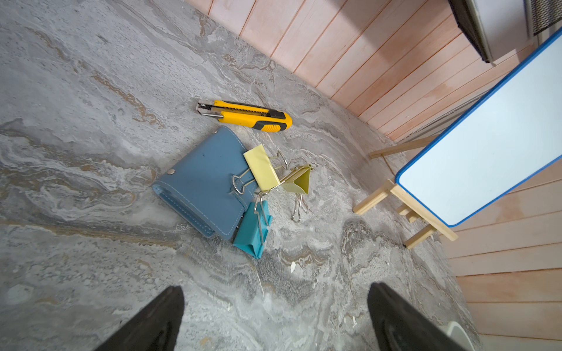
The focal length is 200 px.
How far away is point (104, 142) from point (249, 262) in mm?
168

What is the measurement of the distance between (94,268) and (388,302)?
7.16 inches

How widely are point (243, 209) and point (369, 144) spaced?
457 millimetres

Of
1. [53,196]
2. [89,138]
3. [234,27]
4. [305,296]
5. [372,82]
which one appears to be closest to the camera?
[53,196]

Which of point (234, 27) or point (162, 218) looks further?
point (234, 27)

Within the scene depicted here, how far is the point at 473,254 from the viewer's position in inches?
22.73

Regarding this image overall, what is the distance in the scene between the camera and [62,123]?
0.517ft

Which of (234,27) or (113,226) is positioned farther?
(234,27)

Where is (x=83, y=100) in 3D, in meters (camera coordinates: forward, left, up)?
(0.173, 0.169, 0.066)

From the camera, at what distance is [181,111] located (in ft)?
0.741

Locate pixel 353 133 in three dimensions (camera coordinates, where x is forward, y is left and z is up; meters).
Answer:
(0.502, -0.198, 0.110)

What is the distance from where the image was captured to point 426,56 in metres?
0.486

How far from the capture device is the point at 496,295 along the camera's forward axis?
0.529 meters

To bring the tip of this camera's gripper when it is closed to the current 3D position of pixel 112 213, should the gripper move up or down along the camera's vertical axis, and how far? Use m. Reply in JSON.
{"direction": "up", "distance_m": 0.025}

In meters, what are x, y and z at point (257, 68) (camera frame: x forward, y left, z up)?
(0.354, 0.033, 0.188)

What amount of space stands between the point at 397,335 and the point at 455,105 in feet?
2.718

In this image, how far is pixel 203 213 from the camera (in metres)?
0.174

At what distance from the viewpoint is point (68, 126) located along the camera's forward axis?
0.521 ft

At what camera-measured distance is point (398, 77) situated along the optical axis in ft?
1.734

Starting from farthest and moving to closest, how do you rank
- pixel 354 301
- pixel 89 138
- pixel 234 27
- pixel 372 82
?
pixel 372 82, pixel 234 27, pixel 354 301, pixel 89 138

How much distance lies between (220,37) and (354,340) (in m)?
0.458

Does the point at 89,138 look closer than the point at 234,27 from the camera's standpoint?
Yes

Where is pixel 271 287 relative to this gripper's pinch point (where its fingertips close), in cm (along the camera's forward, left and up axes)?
(11.5, 0.5, -5.8)

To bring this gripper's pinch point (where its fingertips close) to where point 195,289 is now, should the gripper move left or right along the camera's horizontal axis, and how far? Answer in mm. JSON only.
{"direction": "left", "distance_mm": 69}

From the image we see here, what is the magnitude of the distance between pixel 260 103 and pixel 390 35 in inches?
13.94

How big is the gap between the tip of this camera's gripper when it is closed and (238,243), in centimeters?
10.8

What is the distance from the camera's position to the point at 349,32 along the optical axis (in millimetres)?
419
